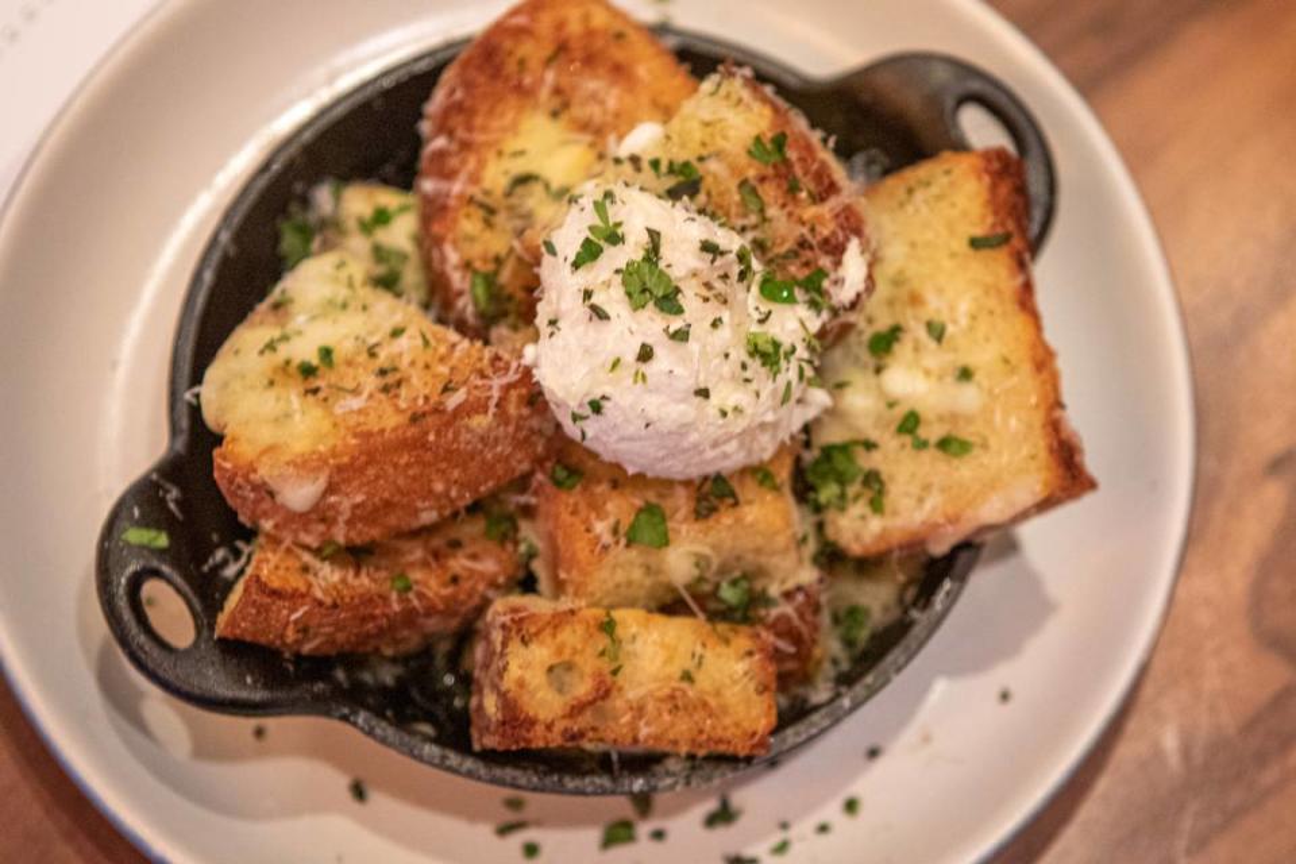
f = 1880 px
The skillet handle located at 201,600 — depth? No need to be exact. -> 35 cm.
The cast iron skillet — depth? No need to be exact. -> 38 cm.
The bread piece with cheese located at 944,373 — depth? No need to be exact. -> 38 cm.
